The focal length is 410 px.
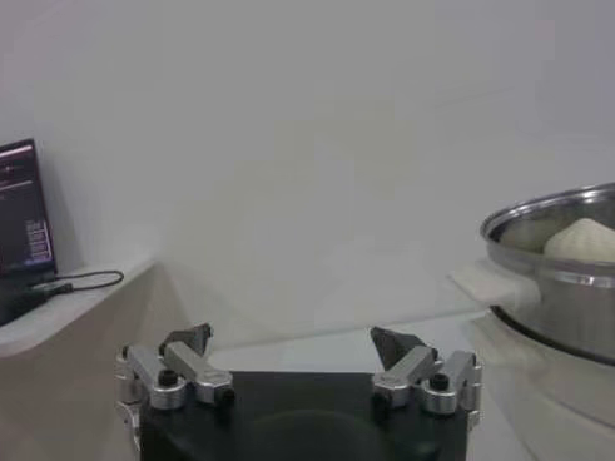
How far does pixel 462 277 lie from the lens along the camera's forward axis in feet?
1.252

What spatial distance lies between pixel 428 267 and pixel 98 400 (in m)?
0.705

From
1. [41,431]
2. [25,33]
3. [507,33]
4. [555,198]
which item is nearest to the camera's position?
[555,198]

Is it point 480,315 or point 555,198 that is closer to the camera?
point 555,198

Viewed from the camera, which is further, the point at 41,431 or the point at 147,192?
the point at 41,431

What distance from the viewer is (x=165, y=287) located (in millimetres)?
753

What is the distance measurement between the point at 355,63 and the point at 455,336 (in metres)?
0.457

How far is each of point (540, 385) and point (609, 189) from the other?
0.259m

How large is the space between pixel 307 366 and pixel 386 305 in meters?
0.180

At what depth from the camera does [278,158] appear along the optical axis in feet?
2.298

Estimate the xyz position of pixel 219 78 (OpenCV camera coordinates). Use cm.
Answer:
(-14.8, -25.6, 68.4)

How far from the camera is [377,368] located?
0.606 m

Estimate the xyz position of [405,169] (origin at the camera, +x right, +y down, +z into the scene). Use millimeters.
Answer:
(159, -100, 691)

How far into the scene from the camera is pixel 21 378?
2.685 feet

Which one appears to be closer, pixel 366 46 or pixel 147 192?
pixel 366 46

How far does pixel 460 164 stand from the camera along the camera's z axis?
683 millimetres

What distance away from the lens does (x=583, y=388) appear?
32.2cm

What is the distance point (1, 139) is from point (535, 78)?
92.2 cm

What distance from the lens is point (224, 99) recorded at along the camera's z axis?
2.262ft

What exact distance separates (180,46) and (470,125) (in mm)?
492

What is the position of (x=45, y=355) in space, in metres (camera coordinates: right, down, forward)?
(-0.538, 0.256, 0.801)

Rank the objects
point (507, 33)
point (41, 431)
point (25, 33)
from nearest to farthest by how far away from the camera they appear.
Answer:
point (507, 33) < point (25, 33) < point (41, 431)

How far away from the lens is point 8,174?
691 mm
